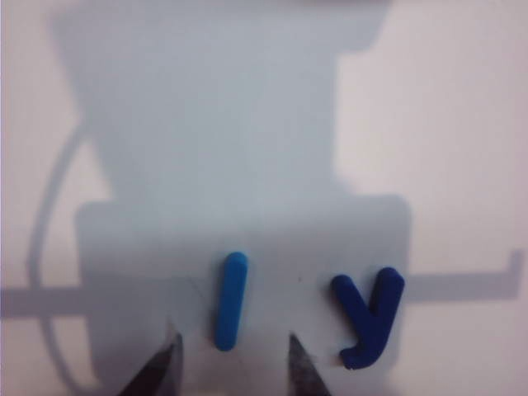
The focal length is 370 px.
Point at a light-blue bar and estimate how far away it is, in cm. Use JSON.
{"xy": [229, 301], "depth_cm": 12.1}
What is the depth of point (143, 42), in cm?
10.8
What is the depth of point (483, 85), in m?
0.117
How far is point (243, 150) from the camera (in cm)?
11.6
